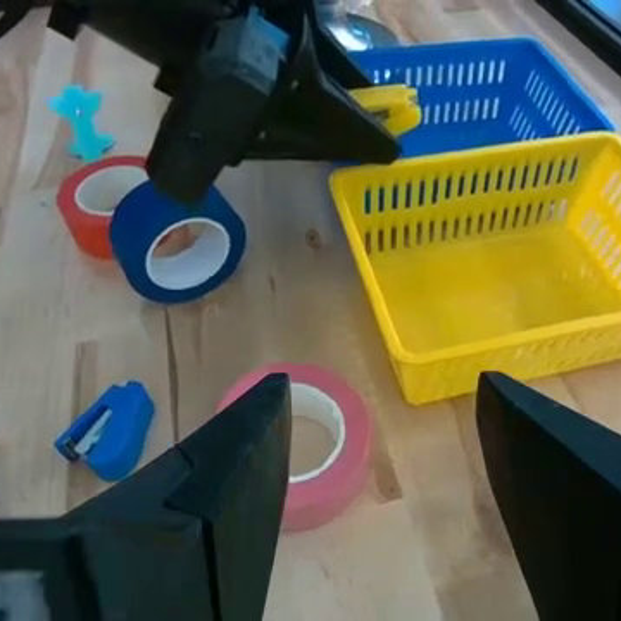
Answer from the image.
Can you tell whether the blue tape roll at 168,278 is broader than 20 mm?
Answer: yes
